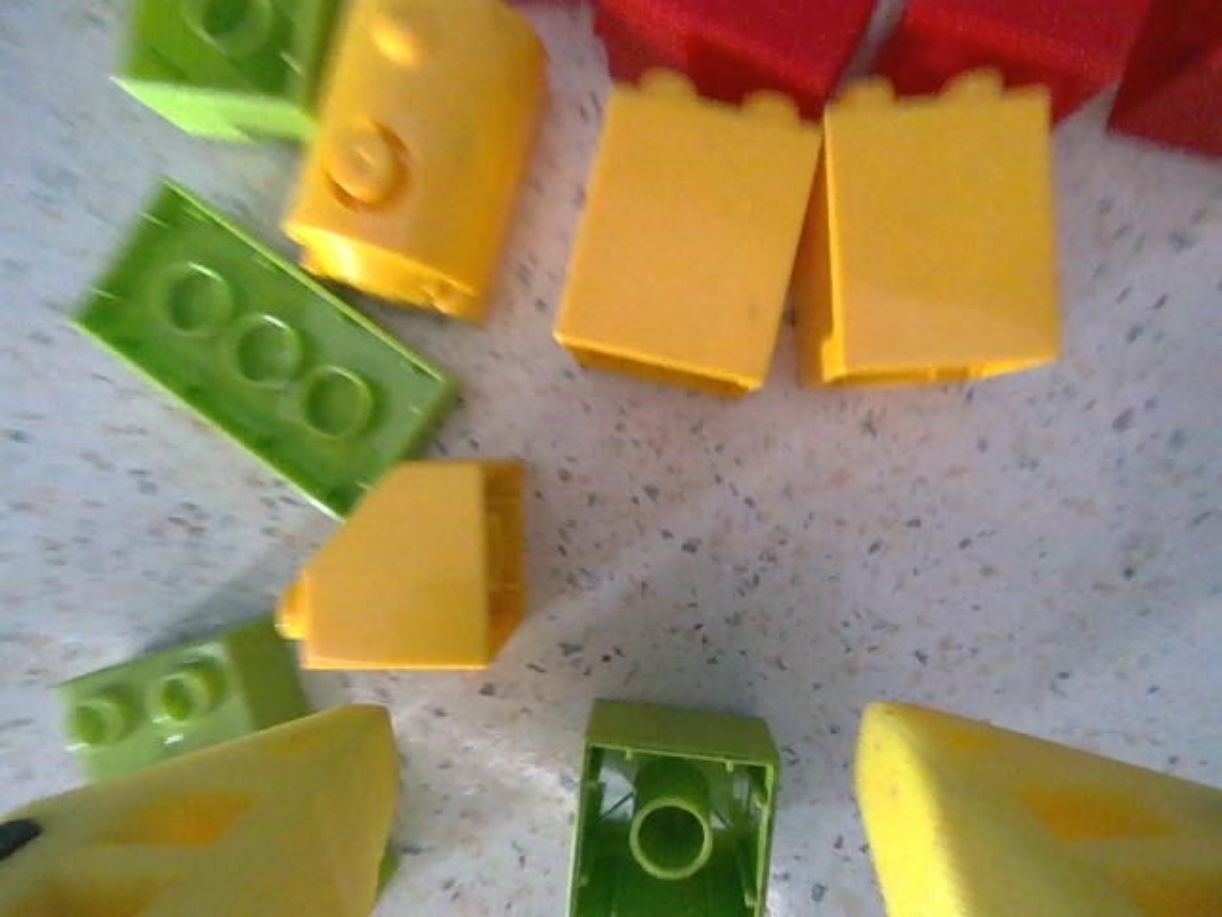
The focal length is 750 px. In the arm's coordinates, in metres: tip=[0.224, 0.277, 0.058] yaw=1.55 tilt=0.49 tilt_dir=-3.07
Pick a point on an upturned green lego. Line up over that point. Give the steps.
Upturned green lego: at (673, 822)
Where the gripper would land: (636, 655)
Error right in the image ≈ 0.007 m
Error up in the image ≈ -0.027 m
Image right, in the arm's axes = (cos(yaw), sin(yaw)) = (cos(1.55), sin(1.55)) = (0.021, 1.000)
Image up, in the arm's axes = (-sin(yaw), cos(yaw)) = (-1.000, 0.021)
Move = error right * image right + error up * image up = 0.007 * (0.021, 1.000) + (-0.027) * (-1.000, 0.021) = (0.027, 0.006) m
Goal = tip + move = (0.224, 0.277) + (0.027, 0.006) = (0.251, 0.283) m
Length of the move = sqrt(0.027^2 + 0.006^2) = 0.028 m
Already lined up (within 0.02 m)? 0.028 >= 0.02, so no
